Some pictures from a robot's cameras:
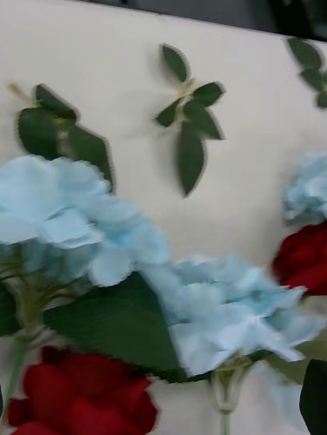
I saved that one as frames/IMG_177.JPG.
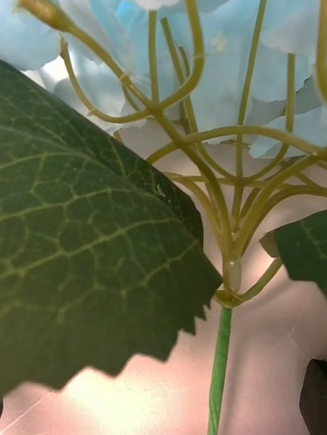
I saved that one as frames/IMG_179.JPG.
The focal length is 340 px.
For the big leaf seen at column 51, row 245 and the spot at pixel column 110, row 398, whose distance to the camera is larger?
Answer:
The spot at pixel column 110, row 398 lies farther out.
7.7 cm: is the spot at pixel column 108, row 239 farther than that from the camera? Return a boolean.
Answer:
False
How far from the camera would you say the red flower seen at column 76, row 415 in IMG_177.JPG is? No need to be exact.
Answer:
I'd estimate 19 cm.
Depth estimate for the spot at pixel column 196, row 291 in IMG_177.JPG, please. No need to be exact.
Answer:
It's about 22 cm away.
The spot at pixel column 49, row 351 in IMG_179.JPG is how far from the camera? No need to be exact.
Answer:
The spot at pixel column 49, row 351 in IMG_179.JPG sits about 3 cm away.
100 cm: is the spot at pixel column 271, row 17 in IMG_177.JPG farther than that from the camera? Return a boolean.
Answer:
True
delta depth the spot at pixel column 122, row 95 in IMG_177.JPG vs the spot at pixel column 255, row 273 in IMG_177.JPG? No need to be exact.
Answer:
Estimated 7 cm.
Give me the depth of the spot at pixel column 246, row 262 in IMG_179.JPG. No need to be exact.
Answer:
Around 11 cm.
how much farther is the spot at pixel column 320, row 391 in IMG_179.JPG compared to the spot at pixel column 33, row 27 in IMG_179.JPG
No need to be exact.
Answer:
Roughly 3 cm.
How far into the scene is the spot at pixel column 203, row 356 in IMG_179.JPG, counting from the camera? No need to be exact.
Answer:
11 cm.
